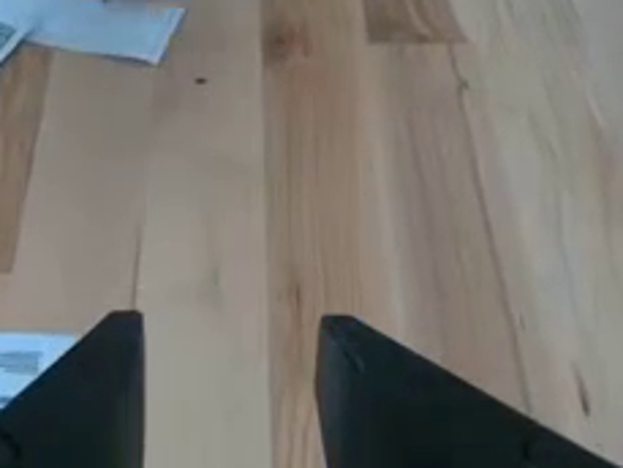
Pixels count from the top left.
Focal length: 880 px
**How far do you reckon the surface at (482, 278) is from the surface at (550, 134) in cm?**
7.3 cm

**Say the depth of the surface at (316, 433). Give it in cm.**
27.6 cm

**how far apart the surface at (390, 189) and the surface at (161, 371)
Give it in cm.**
10.7 cm

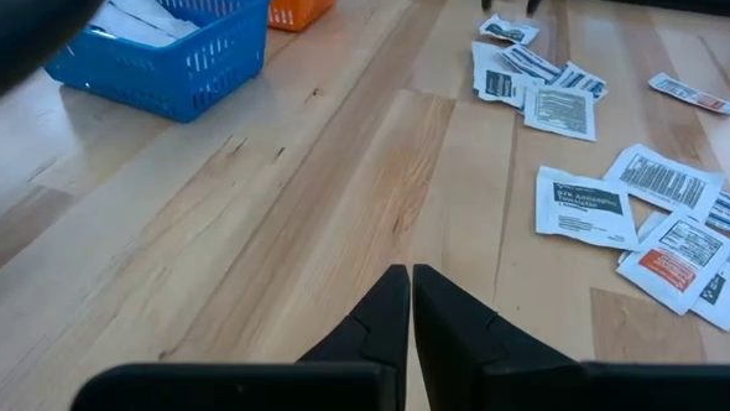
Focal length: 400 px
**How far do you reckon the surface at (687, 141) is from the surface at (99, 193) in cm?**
38.4 cm

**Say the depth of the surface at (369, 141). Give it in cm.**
26.9 cm

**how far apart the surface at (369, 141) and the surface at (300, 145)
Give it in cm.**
4.6 cm

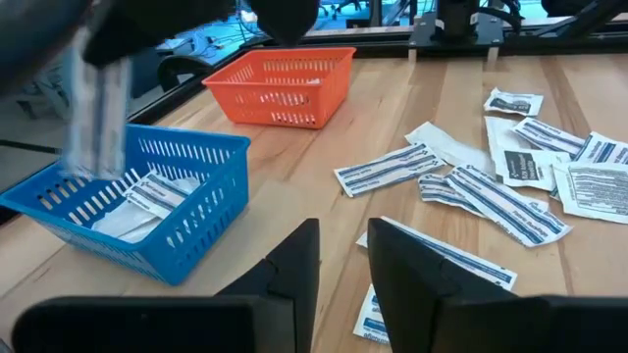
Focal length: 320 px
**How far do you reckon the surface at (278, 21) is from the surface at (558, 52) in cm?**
43.7 cm

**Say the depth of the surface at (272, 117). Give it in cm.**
36.0 cm

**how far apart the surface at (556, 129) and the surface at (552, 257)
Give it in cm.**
14.5 cm

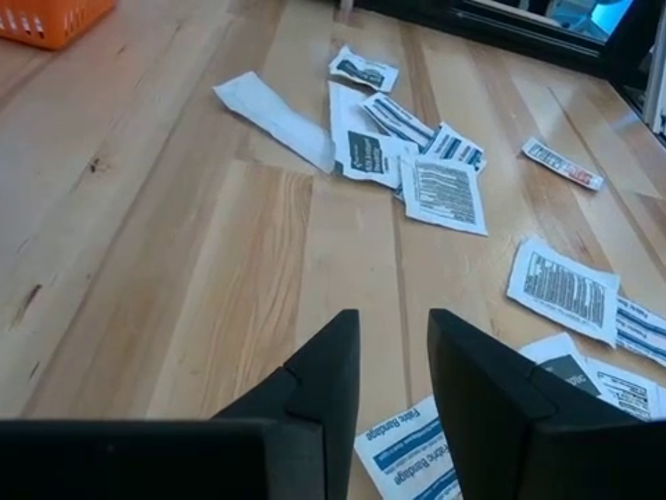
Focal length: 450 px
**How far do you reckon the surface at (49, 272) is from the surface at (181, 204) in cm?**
6.0 cm

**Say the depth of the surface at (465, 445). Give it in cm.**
8.0 cm

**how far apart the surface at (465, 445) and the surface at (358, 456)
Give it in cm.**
7.4 cm

